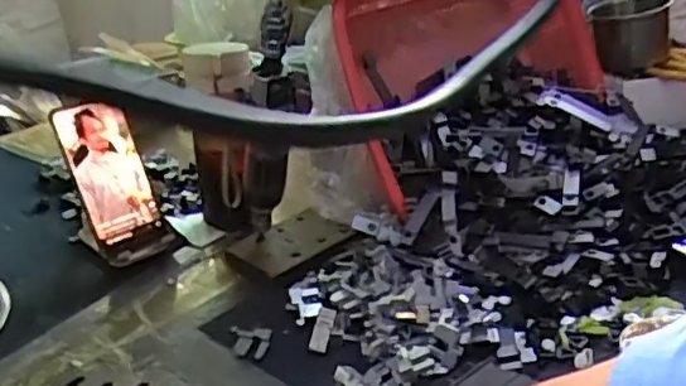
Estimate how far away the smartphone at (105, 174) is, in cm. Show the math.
Opposite edges: (72, 105), (138, 261)
Real size across the line of sight ≈ 17.7 cm
Size in the image = √((138 - 72)² + (261 - 105)²) = 169 px
Focal length ≈ 720 px
Distance = focal length × real size / size in the image = 720 × 17.7 / 169 = 75.4 cm
